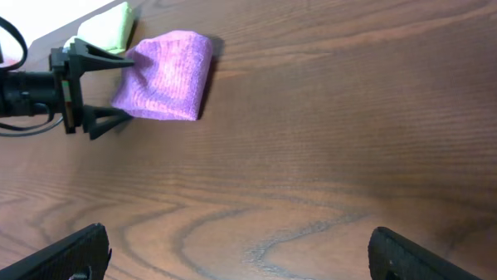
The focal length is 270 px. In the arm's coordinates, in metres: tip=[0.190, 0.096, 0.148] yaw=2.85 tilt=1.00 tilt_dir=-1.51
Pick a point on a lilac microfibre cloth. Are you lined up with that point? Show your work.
Lilac microfibre cloth: pixel (159, 92)
Going straight down, the gripper lands at: (327, 271)
Gap right in the picture ~ -0.184 m
Gap up in the picture ~ 0.226 m
Picture right, in the arm's axes = (cos(yaw), sin(yaw)) = (cos(2.85), sin(2.85)) = (-0.958, 0.287)
Picture up, in the arm's axes = (-sin(yaw), cos(yaw)) = (-0.287, -0.958)
Move = gap right * picture right + gap up * picture up = -0.184 * (-0.958, 0.287) + 0.226 * (-0.287, -0.958) = (0.111, -0.269) m
Target = tip + move = (0.190, 0.096) + (0.111, -0.269) = (0.301, -0.173) m
Distance to move = sqrt(0.111**2 + (-0.269)**2) = 0.291 m
Lined up (within 0.02 m)? 0.291 >= 0.02, so no
